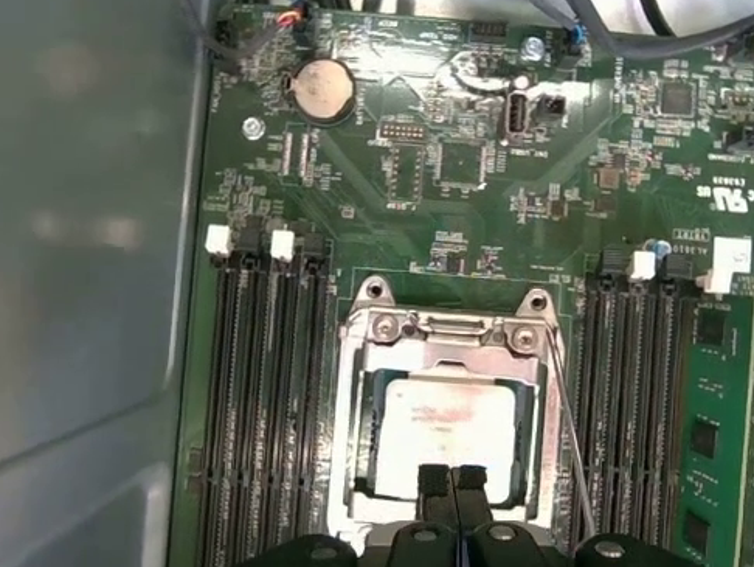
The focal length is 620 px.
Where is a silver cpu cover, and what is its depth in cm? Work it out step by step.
Position in the image: (450, 387)
Endpoints: (336, 408), (561, 424)
Apparent size = sqrt((561 - 336)**2 + (424 - 408)**2) = 226 px
Physical size ~ 7.5 cm
Depth = focal length * physical size / apparent size = 620 * 7.5 / 226 = 20.6 cm
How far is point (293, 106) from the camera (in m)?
0.209
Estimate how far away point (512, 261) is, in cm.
21.1
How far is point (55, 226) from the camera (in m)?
0.134
